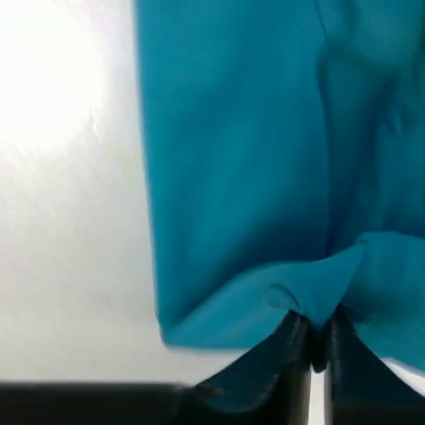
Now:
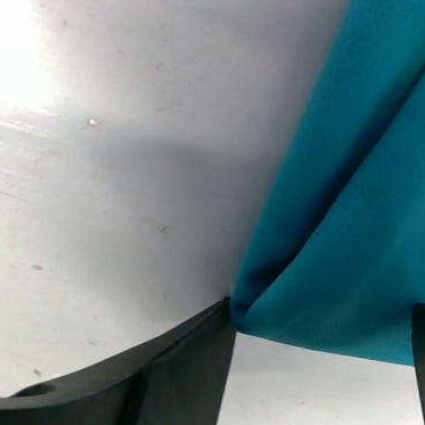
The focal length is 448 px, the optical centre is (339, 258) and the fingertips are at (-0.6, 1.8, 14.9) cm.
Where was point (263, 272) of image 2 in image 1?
[162, 308]
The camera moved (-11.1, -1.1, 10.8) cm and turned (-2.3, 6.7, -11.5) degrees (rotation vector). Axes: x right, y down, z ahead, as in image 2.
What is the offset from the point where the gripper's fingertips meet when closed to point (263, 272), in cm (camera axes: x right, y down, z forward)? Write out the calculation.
In image 1: (162, 308)
Lens distortion: small
With the camera's turn undone = (162, 308) rotated by (2.3, -6.7, 11.5) degrees = (94, 249)
Shift in x = 94 - 263 = -169 px
Pixels from centre = 94 - 339 = -245 px
Depth = (focal length · move right - pixels from centre · move ahead) / shift = (448 · (-11.1) - (-245) · 10.8) / (-169) = (-4972.8 - (-2646)) / (-169) = -2326.8 / (-169) = 13.8 cm
Right of the camera = (x - centre x) · depth / focal length = (263 - 339) · 13.8 / 448 = -2.3 cm
Down from the camera = (y - centre y) · depth / focal length = (272 - 258) · 13.8 / 448 = 0.4 cm
From the fingertips = (right, down, depth) - fingertips = (-2.3, 0.4, 13.8) - (-0.6, 1.8, 14.9) = (-1.7, -1.4, -1.1) cm
If I closed now, would that point be between the fingertips? maybe
